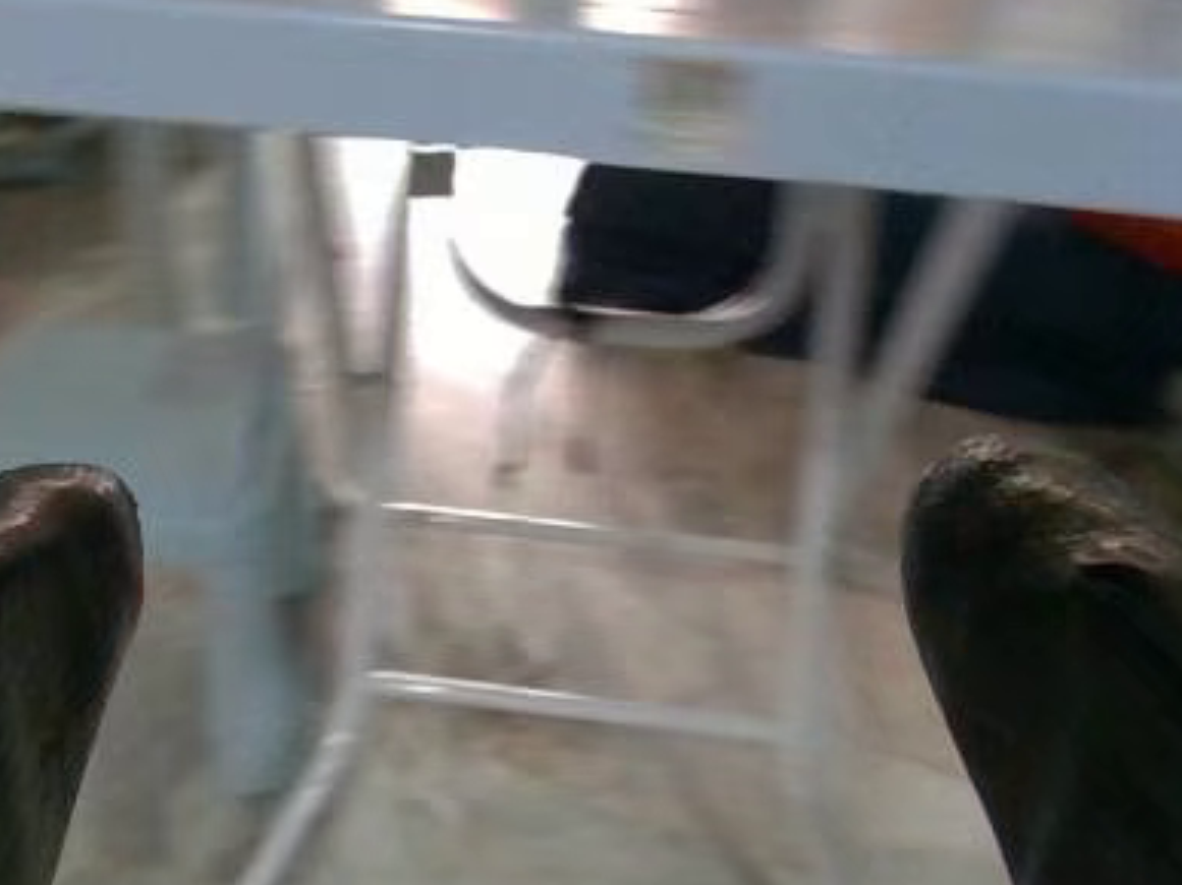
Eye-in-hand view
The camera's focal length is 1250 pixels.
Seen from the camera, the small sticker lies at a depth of 16.0 inches.
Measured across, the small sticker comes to 1.3 inches.
